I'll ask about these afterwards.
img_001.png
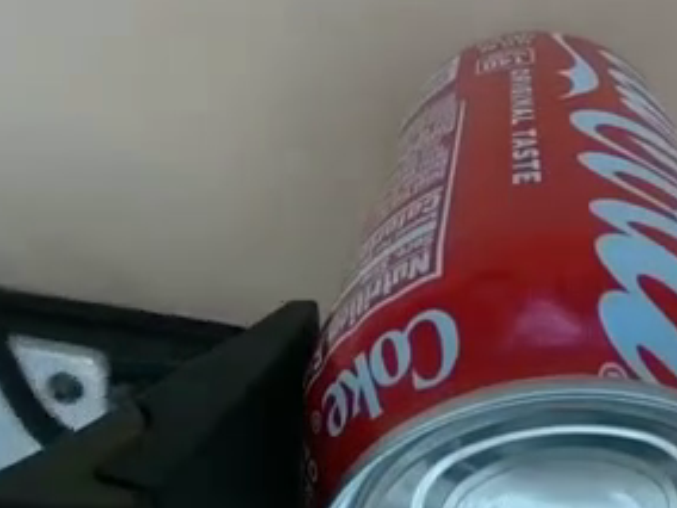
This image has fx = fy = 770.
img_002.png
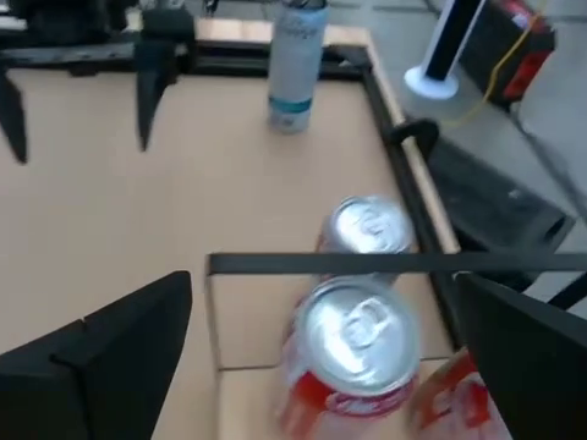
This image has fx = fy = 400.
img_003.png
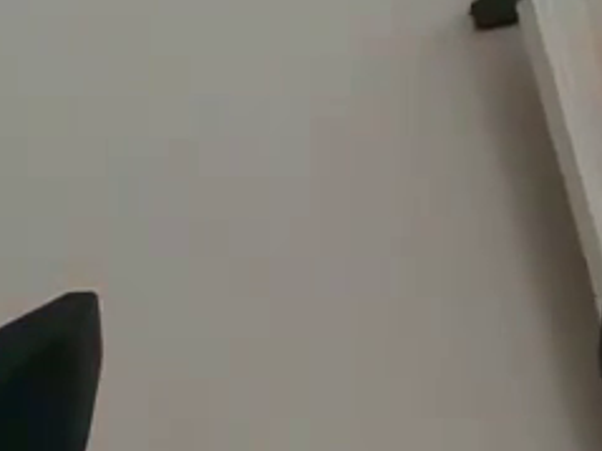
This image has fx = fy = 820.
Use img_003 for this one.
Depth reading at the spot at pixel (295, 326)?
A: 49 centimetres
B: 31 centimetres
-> B
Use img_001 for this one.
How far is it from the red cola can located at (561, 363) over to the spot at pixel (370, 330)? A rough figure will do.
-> 2 centimetres
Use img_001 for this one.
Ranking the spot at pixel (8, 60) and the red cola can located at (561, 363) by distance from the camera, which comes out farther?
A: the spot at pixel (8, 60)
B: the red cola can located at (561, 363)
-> A
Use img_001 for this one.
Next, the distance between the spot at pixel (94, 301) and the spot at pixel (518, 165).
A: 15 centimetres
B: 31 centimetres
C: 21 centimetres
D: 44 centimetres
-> A
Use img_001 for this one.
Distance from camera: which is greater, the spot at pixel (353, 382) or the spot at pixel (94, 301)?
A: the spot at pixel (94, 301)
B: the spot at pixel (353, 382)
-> A
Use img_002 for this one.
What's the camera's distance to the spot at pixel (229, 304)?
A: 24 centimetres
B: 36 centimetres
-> B
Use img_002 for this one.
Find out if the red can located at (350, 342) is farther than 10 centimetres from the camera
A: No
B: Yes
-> B
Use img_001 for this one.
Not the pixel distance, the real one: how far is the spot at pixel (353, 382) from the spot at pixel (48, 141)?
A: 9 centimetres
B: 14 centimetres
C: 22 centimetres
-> B
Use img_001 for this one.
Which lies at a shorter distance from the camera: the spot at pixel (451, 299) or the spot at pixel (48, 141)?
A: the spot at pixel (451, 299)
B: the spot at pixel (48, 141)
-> A
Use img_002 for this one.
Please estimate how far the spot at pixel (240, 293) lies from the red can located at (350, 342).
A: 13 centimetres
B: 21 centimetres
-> B
